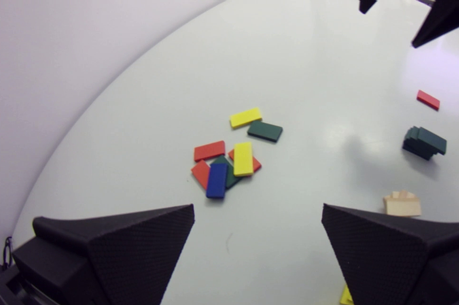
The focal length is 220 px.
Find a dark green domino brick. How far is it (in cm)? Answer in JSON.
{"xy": [267, 131], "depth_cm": 27.0}
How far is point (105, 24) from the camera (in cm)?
40.0
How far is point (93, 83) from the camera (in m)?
0.460
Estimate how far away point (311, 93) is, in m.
0.299
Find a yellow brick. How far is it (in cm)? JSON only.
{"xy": [248, 116], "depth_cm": 29.1}
